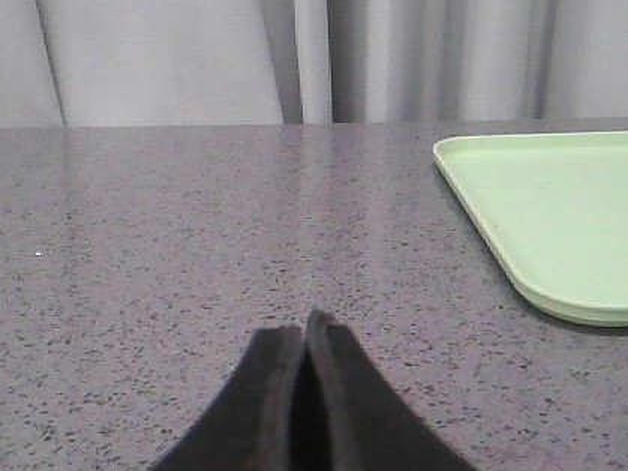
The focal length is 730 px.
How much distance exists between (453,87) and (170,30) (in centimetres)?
25.4

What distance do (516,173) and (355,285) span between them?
20.1 cm

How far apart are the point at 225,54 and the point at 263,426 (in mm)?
572

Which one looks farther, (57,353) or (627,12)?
(627,12)

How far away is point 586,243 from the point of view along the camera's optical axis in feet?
1.300

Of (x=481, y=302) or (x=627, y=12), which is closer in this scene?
(x=481, y=302)

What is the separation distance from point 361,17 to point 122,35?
206 mm

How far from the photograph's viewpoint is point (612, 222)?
16.59 inches

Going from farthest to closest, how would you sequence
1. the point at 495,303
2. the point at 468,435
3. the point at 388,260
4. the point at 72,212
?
1. the point at 72,212
2. the point at 388,260
3. the point at 495,303
4. the point at 468,435

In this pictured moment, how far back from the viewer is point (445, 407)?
269mm

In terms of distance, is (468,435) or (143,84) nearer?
(468,435)

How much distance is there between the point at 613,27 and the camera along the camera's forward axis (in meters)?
0.629

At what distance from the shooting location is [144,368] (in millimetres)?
295

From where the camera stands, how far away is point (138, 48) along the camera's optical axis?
0.622m

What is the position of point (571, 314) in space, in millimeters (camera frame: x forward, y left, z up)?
(313, -108, -33)

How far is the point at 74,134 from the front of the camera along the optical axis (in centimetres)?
62.6

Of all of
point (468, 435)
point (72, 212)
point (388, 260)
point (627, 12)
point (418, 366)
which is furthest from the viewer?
point (627, 12)

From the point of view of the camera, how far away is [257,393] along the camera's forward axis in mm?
95

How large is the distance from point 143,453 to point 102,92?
0.456 m

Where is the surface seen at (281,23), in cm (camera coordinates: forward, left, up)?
(62.7, 2.8, 18.3)

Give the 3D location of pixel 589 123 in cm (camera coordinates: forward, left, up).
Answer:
(63.9, -23.8, 9.7)

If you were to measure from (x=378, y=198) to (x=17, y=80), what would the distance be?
353mm

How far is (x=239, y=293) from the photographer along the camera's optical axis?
35.3 cm
